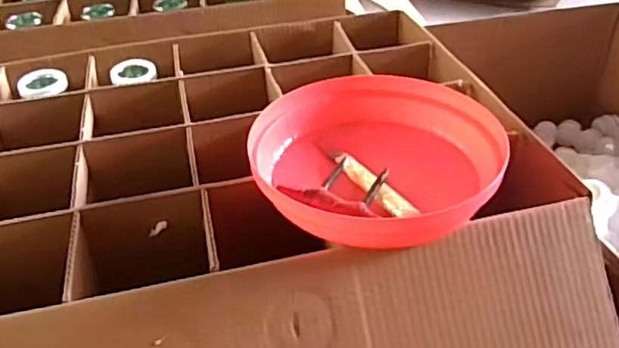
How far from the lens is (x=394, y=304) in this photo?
49.6 centimetres

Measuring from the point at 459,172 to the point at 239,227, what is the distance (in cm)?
22.3

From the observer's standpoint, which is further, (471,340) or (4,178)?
(4,178)

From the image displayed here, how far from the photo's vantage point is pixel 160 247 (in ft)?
1.910

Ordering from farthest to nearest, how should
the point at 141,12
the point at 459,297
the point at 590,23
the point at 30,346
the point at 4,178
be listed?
the point at 590,23 > the point at 141,12 > the point at 4,178 > the point at 459,297 > the point at 30,346

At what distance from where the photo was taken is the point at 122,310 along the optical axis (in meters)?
0.472

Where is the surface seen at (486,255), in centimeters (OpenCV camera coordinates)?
(15.1, 7.0, 51.5)

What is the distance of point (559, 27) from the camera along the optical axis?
123.1cm

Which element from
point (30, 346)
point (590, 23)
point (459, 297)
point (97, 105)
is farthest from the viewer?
point (590, 23)

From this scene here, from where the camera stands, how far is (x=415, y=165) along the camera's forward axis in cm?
60.9

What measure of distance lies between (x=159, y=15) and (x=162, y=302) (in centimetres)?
57.3

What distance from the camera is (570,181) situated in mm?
564

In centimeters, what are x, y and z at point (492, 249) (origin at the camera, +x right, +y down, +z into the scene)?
(15.7, 6.5, 51.6)

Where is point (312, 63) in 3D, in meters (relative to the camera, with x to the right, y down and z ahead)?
(0.004, -0.141, 0.773)

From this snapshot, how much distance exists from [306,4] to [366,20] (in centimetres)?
12.2

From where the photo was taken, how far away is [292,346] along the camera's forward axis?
1.577ft

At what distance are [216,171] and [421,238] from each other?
10.38 inches

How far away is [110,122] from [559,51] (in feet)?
3.076

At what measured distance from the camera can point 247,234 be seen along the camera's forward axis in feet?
1.991

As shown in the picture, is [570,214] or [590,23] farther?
[590,23]

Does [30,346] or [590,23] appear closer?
[30,346]

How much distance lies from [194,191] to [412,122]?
234mm

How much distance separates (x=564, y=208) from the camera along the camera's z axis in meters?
0.529
